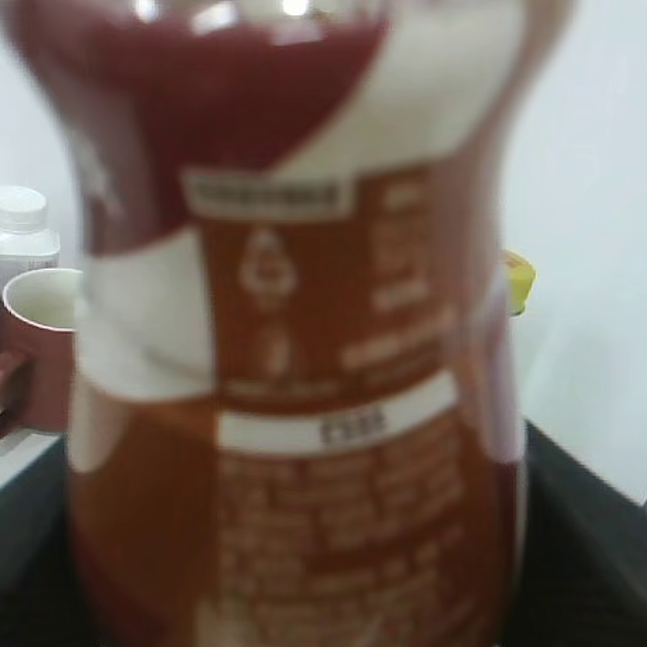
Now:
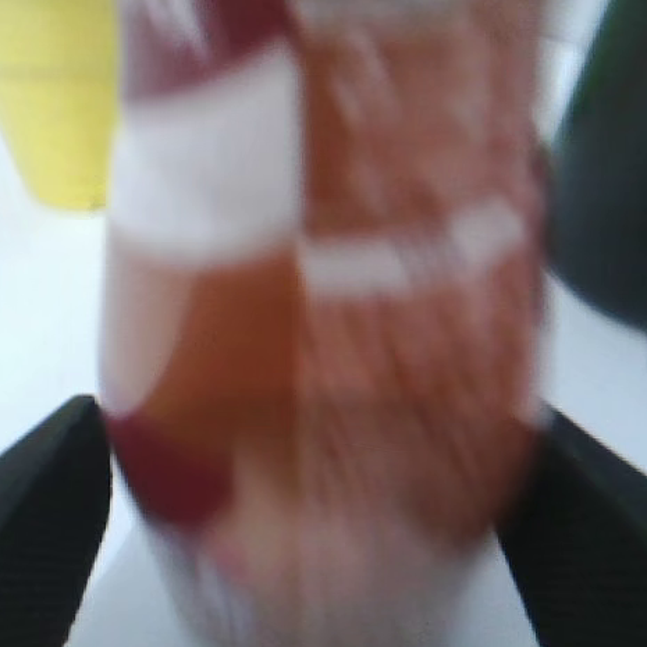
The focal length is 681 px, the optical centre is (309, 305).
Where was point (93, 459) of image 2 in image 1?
on the gripper
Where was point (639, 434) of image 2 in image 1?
out of view
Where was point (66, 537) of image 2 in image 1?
on the gripper
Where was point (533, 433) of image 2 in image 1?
on the gripper
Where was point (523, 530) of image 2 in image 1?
on the gripper
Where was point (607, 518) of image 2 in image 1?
on the gripper
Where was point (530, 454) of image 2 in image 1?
on the gripper
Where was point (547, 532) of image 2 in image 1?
on the gripper
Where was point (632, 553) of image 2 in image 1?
on the gripper
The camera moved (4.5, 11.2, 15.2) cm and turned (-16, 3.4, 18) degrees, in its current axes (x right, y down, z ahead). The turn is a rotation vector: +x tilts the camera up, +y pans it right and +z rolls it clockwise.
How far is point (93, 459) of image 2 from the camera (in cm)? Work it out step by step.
In image 1: it moves with the camera, so can't triangulate
Estimated depth ~ 11.1 cm
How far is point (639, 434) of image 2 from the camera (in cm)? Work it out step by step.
In image 1: out of view, so can't triangulate
Estimated depth ~ 21.8 cm
